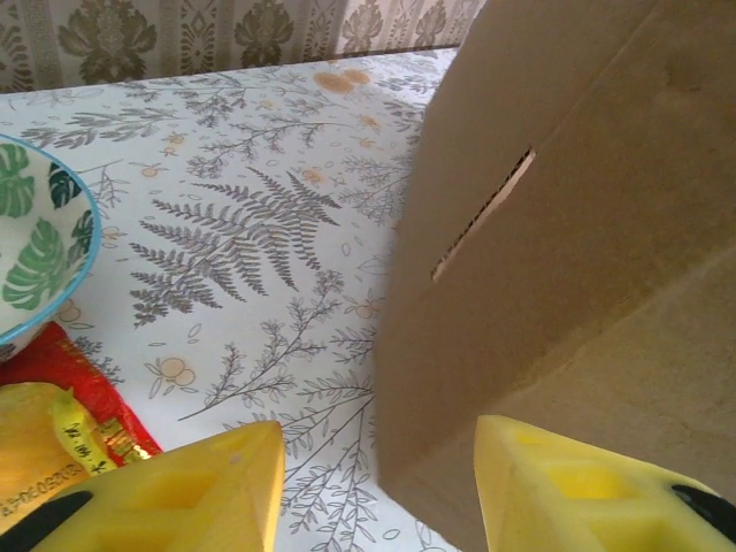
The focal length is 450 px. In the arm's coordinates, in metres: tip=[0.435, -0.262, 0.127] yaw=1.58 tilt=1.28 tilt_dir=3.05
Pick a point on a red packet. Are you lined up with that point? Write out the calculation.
Red packet: pixel (68, 375)
Going straight down, the gripper lands: below the picture
Error right in the picture ≈ -0.098 m
Error up in the picture ≈ 0.054 m
Picture right, in the arm's axes = (cos(yaw), sin(yaw)) = (cos(1.58), sin(1.58)) = (-0.009, 1.000)
Picture up, in the arm's axes = (-sin(yaw), cos(yaw)) = (-1.000, -0.009)
Move = error right × picture right + error up × picture up = -0.098 × (-0.009, 1.000) + 0.054 × (-1.000, -0.009) = (-0.053, -0.098) m
Target = tip + move = (0.435, -0.262) + (-0.053, -0.098) = (0.382, -0.360) m
Length of the move = √((-0.053)² + (-0.098)²) = 0.111 m
Lined up (within 0.02 m)? 0.111 ≥ 0.02, so no
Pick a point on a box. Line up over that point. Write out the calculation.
Box: pixel (575, 230)
Going straight down, the gripper lands: below the picture
Error right in the picture ≈ 0.045 m
Error up in the picture ≈ 0.050 m
Picture right, in the arm's axes = (cos(yaw), sin(yaw)) = (cos(1.58), sin(1.58)) = (-0.009, 1.000)
Picture up, in the arm's axes = (-sin(yaw), cos(yaw)) = (-1.000, -0.009)
Move = error right × picture right + error up × picture up = 0.045 × (-0.009, 1.000) + 0.050 × (-1.000, -0.009) = (-0.050, 0.045) m
Target = tip + move = (0.435, -0.262) + (-0.050, 0.045) = (0.385, -0.217) m
Length of the move = √((-0.050)² + 0.045²) = 0.067 m
Lined up to begin with (within 0.02 m)? 0.067 ≥ 0.02, so no
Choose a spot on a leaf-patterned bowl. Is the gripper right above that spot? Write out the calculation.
Leaf-patterned bowl: pixel (30, 242)
Going straight down, the gripper lands: below the picture
Error right in the picture ≈ -0.136 m
Error up in the picture ≈ 0.109 m
Picture right, in the arm's axes = (cos(yaw), sin(yaw)) = (cos(1.58), sin(1.58)) = (-0.009, 1.000)
Picture up, in the arm's axes = (-sin(yaw), cos(yaw)) = (-1.000, -0.009)
Move = error right × picture right + error up × picture up = -0.136 × (-0.009, 1.000) + 0.109 × (-1.000, -0.009) = (-0.108, -0.137) m
Target = tip + move = (0.435, -0.262) + (-0.108, -0.137) = (0.327, -0.399) m
Length of the move = √((-0.108)² + (-0.137)²) = 0.174 m
Lined up (within 0.02 m)? 0.174 ≥ 0.02, so no
